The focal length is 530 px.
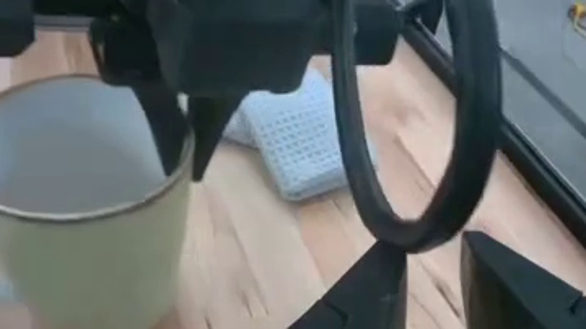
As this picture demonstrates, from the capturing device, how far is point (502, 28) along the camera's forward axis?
249.8cm

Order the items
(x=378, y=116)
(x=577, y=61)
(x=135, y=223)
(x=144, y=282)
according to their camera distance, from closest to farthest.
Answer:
(x=135, y=223), (x=144, y=282), (x=378, y=116), (x=577, y=61)

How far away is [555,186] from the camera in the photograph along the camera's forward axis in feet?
1.49

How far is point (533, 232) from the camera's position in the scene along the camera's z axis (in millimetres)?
430

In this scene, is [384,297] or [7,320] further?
[7,320]

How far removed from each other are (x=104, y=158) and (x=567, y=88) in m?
2.33

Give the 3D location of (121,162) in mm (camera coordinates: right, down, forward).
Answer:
(-87, -1, 293)

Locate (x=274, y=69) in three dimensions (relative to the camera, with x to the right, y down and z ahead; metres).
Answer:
(-0.005, -0.031, 0.175)

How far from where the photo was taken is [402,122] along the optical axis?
51.4cm

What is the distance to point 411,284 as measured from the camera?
15.03 inches

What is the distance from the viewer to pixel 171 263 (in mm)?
310

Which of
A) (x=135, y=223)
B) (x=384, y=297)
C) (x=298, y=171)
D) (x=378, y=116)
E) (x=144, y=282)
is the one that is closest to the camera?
(x=384, y=297)

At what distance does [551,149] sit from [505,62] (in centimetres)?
57.2

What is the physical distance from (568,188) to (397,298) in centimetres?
44.5

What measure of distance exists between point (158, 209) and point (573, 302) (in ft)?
0.70

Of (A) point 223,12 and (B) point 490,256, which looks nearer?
(B) point 490,256

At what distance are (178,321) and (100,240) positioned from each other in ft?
0.39

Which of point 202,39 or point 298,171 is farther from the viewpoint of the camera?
point 298,171

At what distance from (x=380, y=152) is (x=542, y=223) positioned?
0.16m

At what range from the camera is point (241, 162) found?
1.482ft

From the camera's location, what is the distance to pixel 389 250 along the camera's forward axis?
9.4cm

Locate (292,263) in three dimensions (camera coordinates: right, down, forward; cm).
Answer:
(0.1, 7.1, 38.7)

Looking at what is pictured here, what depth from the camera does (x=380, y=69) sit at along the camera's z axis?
57.4 cm
